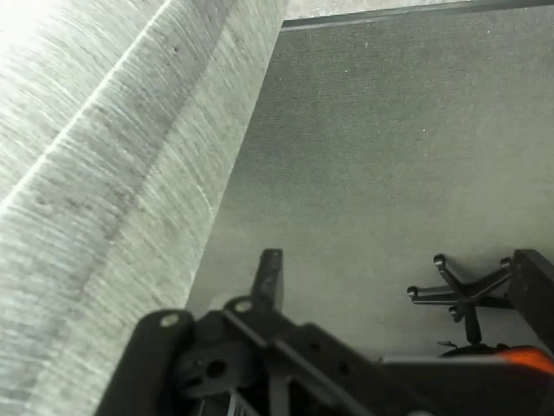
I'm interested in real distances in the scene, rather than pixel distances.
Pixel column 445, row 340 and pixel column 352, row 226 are 4.5 feet apart.
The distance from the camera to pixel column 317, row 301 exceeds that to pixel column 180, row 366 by 9.2 feet.
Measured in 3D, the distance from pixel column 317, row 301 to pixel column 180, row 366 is 9.5 feet.
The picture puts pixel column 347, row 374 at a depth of 0.3 feet.
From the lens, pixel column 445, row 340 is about 9.8 feet away.
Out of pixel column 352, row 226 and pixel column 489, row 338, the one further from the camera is pixel column 489, row 338.
